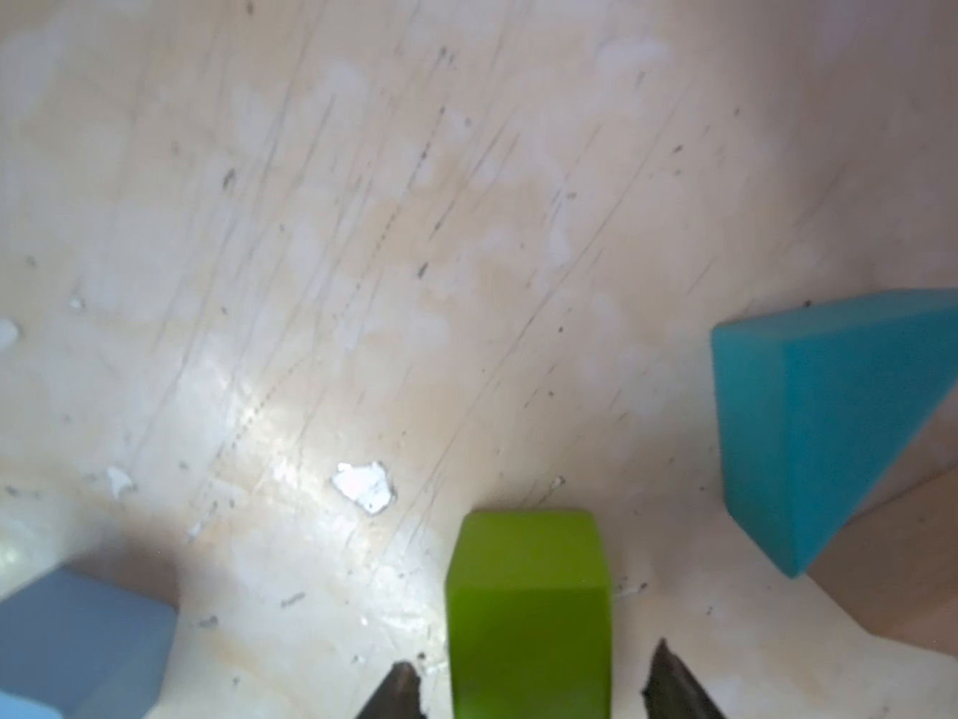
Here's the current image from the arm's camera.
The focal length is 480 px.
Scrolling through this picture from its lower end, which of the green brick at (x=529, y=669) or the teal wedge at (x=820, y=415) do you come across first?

the green brick

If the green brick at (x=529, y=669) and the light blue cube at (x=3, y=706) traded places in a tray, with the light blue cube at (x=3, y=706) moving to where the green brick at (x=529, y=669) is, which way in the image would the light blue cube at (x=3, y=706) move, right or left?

right

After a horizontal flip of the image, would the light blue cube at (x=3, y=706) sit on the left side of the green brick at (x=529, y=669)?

no

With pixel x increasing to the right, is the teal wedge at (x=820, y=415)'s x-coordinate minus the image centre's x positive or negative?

positive

